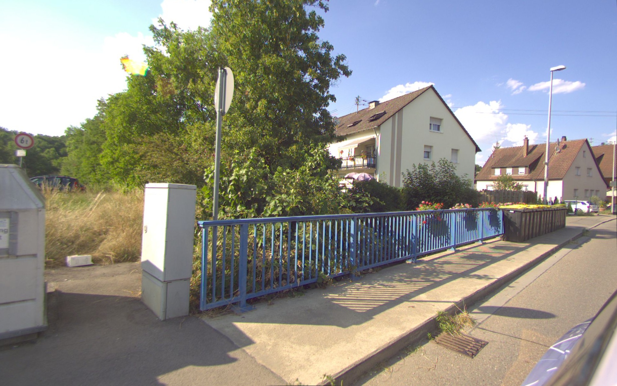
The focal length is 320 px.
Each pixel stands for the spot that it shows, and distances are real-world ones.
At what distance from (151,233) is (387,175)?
25485mm

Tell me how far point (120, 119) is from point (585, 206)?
41350mm

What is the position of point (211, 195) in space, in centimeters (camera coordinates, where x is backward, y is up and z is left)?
(-591, -11, 171)

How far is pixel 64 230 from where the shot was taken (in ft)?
21.0

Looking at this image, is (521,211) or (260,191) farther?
(521,211)

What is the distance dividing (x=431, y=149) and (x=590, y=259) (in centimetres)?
2371

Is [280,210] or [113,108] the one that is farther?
[113,108]

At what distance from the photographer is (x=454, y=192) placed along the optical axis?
1832cm

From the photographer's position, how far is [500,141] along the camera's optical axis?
66.0 metres

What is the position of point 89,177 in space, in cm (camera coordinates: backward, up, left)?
(-3246, 113, 2185)

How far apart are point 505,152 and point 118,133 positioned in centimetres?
5656

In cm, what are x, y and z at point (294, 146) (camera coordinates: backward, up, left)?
(-1262, 161, 39)

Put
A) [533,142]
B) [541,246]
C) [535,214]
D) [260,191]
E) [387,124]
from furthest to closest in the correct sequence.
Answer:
[533,142], [387,124], [535,214], [541,246], [260,191]

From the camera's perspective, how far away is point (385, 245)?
56.7 ft

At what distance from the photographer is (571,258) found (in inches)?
313

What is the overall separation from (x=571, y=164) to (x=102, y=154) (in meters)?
52.4

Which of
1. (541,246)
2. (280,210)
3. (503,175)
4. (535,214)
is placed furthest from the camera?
(503,175)

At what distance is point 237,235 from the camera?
216 inches

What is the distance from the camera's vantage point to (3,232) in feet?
8.68

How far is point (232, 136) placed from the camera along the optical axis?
38.3ft

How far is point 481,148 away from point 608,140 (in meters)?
55.6

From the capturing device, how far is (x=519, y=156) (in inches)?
1949

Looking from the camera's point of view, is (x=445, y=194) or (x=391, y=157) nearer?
(x=445, y=194)
